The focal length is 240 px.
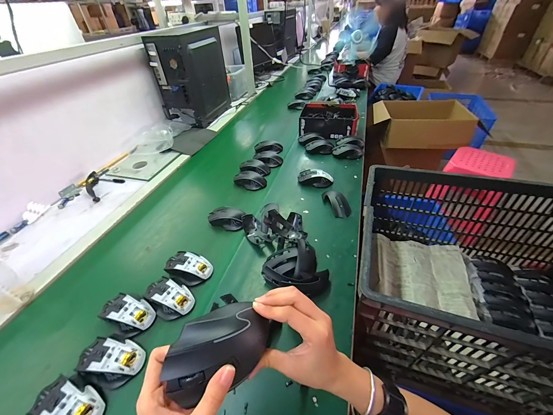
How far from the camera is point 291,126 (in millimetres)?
1212

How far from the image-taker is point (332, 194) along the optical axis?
2.422 feet

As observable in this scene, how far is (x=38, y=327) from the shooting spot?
0.522m

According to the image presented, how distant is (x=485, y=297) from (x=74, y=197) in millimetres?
1374

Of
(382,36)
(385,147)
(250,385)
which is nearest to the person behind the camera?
(250,385)

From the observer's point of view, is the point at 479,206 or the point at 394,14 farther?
the point at 394,14

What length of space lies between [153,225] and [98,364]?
38.9 cm

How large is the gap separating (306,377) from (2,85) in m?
0.986

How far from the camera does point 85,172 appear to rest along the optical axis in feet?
2.960

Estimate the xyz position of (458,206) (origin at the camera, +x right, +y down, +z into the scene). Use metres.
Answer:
(0.576, -0.003, 0.767)

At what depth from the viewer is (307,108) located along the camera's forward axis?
46.93 inches

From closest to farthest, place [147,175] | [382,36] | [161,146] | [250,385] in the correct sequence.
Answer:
[250,385] < [147,175] < [161,146] < [382,36]

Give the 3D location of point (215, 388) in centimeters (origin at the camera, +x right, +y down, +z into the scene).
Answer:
(-5.5, 16.1, 21.5)

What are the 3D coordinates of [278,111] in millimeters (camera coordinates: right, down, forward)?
(11, -580, 1455)

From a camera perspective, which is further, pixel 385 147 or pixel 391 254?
pixel 385 147

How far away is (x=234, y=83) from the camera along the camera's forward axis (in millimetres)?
1522

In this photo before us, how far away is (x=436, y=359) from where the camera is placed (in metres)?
0.546

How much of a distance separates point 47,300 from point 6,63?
63.4 cm

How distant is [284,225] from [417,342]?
0.395 metres

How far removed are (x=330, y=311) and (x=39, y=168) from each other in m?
0.973

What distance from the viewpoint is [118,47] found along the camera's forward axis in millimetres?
944

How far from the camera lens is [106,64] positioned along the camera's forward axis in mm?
902
